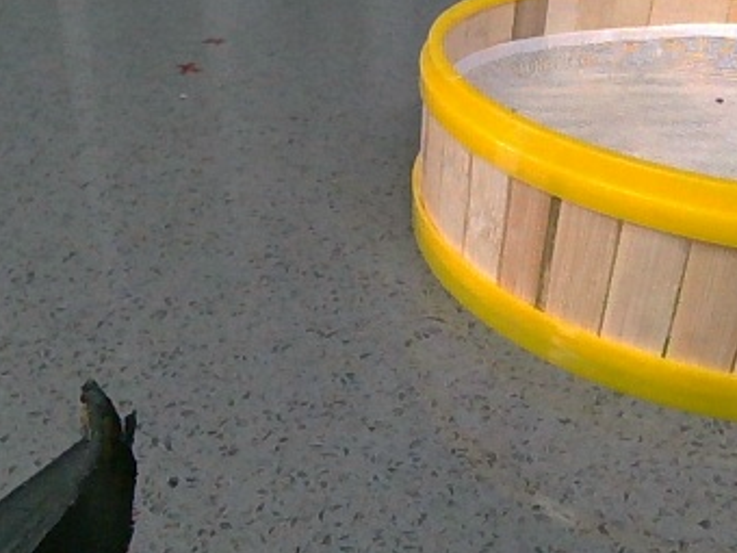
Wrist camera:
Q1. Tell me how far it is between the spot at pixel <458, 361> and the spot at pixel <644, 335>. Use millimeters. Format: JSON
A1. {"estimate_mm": 52}

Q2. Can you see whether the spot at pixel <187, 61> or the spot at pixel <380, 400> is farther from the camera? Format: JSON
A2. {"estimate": "spot at pixel <187, 61>"}

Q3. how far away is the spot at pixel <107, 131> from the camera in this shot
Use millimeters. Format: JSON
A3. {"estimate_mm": 383}

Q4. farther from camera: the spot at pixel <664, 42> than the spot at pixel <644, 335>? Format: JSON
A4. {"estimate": true}

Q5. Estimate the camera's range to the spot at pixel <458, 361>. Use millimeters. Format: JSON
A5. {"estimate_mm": 245}

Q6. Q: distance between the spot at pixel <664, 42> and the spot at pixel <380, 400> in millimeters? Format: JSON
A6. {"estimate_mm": 243}

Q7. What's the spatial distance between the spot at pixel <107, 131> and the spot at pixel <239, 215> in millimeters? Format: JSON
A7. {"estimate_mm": 103}

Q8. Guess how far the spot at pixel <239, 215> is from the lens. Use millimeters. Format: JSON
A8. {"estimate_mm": 318}

